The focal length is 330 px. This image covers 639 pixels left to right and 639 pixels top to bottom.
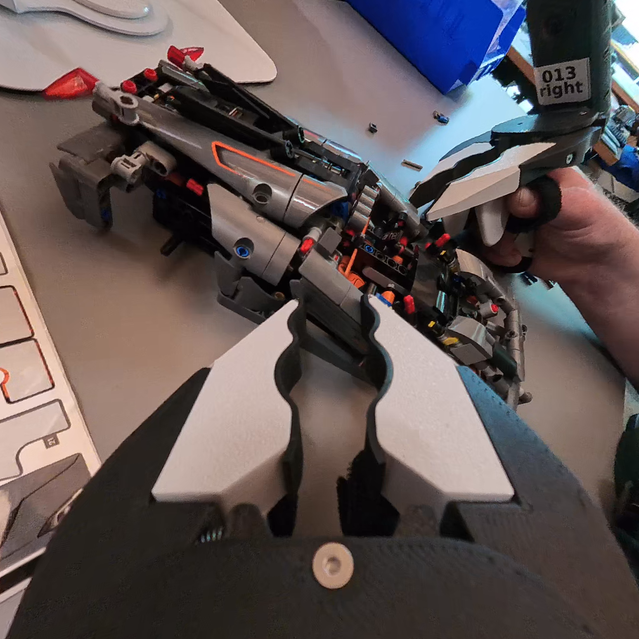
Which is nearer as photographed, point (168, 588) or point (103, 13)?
point (168, 588)

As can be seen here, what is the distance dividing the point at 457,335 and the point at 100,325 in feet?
0.566

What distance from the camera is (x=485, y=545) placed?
5.2 cm

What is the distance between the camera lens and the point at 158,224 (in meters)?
0.186

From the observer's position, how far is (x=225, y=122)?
0.500ft

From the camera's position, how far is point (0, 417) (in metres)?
0.120

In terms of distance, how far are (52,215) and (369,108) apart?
321mm

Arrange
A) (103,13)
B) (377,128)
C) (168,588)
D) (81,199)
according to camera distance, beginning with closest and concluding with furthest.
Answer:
(168,588), (81,199), (103,13), (377,128)

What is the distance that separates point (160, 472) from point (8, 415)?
9.5cm

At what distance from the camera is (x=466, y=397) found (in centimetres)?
8.1

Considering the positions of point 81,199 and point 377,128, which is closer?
point 81,199

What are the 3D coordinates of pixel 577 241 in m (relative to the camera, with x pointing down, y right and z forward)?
(-0.063, 0.212, 0.264)

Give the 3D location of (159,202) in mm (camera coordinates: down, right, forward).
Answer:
(-56, -77, 170)

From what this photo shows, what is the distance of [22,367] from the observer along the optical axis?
130mm

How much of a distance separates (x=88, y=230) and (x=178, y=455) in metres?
0.145

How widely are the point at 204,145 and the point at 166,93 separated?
0.139 feet

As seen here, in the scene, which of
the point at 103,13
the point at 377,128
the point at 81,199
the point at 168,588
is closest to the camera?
the point at 168,588

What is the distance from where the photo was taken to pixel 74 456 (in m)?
0.123

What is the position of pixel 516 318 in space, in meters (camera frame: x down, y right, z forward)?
(0.000, 0.134, 0.217)

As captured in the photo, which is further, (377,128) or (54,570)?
(377,128)

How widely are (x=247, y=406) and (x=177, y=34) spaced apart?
12.41 inches

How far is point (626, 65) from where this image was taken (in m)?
4.229

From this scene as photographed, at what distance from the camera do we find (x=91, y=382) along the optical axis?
0.449 feet
